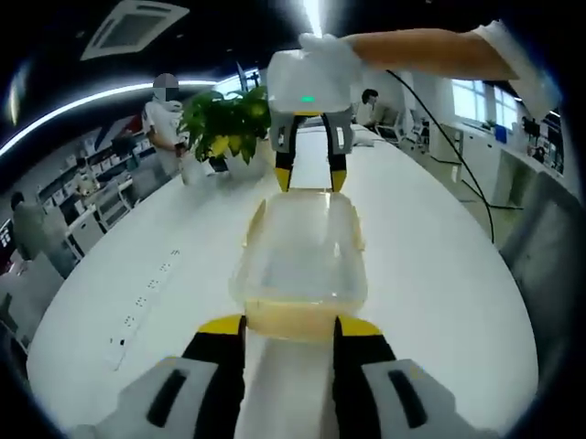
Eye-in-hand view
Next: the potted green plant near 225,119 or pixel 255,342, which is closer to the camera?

Pixel 255,342

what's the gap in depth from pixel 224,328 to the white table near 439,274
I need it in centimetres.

About 10.0 cm

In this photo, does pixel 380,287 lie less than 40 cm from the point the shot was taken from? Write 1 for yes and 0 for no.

1

